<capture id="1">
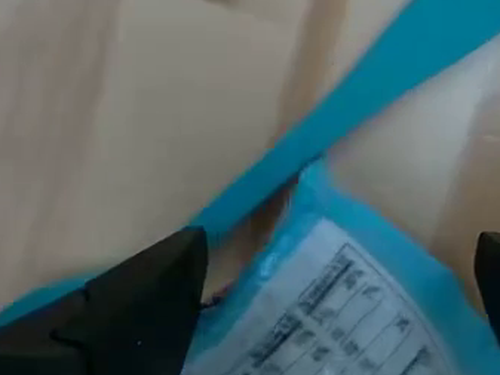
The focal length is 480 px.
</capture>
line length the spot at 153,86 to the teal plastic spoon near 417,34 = 6.2 cm
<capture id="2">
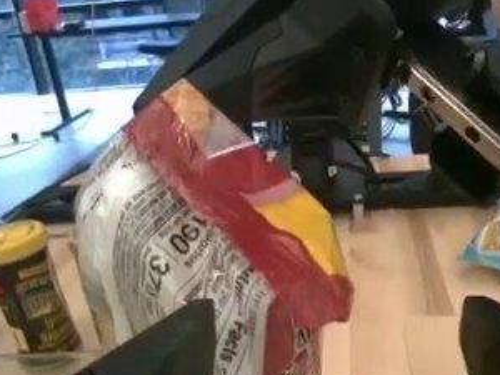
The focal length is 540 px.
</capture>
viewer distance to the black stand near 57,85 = 455.6 cm
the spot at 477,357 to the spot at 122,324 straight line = 10.0 cm
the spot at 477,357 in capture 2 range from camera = 9.4 cm
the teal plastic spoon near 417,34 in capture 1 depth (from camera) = 10.2 cm
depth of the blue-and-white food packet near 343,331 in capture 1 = 8.8 cm
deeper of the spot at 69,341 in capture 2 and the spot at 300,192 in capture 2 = The spot at 69,341 in capture 2
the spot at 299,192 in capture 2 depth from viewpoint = 14.0 cm
